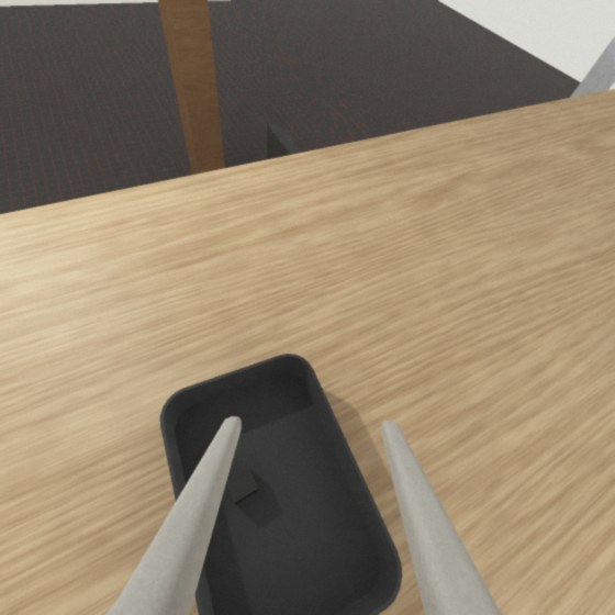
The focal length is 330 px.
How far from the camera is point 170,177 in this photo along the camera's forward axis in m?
1.949

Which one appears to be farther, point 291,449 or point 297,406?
point 297,406

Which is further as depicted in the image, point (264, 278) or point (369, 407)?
point (264, 278)

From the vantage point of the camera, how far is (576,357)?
0.513m

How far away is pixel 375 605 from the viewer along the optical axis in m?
0.289

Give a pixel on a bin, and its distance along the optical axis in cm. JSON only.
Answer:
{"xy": [297, 506], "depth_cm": 36.0}

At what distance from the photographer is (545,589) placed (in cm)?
34.8

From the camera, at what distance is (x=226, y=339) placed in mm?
461

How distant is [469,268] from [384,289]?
17.2cm

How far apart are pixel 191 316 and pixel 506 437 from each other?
45.1 centimetres

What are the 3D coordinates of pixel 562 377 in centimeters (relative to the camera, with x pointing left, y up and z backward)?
(-37.5, -10.2, -49.1)

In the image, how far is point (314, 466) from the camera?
0.384 metres

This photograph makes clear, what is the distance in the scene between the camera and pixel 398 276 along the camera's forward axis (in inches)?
22.08

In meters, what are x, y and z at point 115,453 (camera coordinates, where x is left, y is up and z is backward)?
(0.212, -0.161, -0.370)

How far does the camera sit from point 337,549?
0.344 m

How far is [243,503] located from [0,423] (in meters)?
0.286

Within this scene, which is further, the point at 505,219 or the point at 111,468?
the point at 505,219

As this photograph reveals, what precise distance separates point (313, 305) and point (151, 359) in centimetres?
23.6
